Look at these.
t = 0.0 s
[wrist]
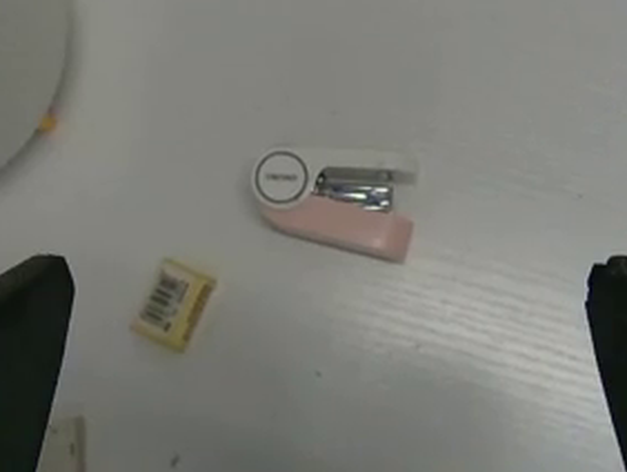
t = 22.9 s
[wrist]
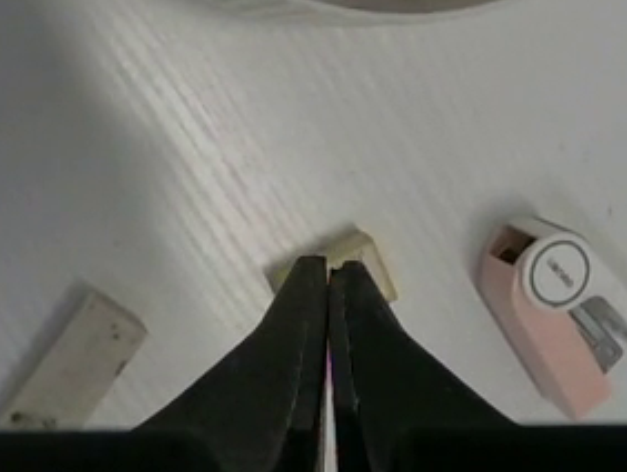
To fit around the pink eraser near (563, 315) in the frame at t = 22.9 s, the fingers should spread 39mm.
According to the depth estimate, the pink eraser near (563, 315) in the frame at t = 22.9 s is 275mm from the camera.
